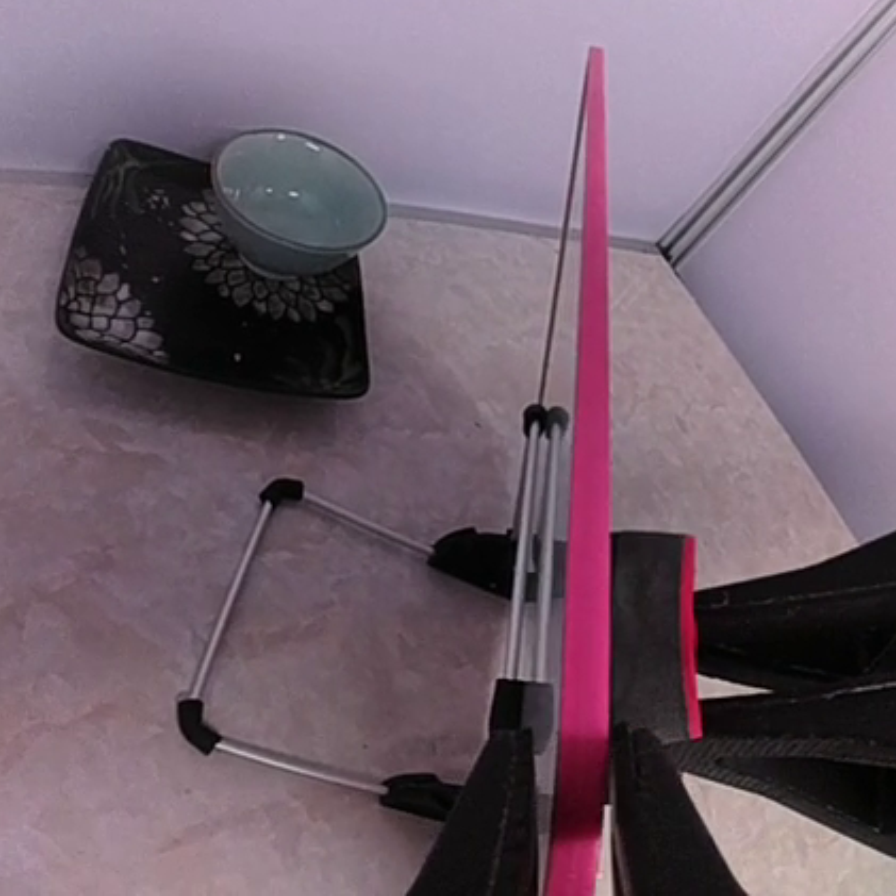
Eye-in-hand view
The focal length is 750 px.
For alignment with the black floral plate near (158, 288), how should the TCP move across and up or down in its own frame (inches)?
left 9.6, down 1.5

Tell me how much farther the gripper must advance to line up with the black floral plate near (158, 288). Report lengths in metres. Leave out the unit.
0.329

